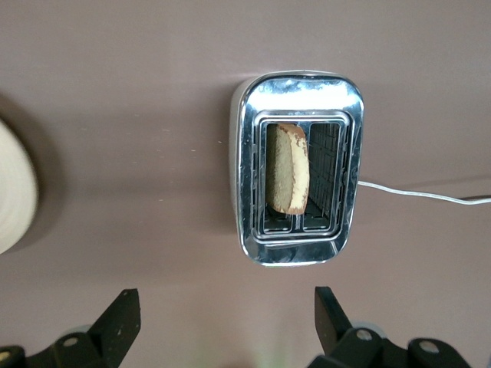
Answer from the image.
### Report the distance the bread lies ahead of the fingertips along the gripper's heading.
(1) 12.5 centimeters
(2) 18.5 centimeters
(2) 18.5 centimeters

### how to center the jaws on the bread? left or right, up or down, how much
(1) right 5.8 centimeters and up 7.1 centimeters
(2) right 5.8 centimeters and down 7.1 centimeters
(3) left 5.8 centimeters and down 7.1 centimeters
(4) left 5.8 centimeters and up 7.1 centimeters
(1) right 5.8 centimeters and up 7.1 centimeters

